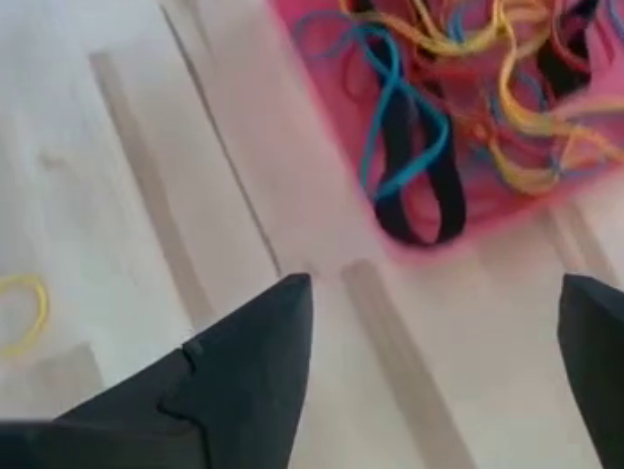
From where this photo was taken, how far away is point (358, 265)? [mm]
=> The camera is 277 millimeters from point (358, 265).
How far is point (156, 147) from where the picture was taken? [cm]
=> It's about 29.8 centimeters away.
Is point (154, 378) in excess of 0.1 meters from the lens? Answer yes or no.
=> no
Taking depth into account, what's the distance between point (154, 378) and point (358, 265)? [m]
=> Close to 0.211 meters.
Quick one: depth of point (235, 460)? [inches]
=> The depth is 2.8 inches.
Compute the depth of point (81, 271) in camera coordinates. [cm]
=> Roughly 28.7 centimeters.
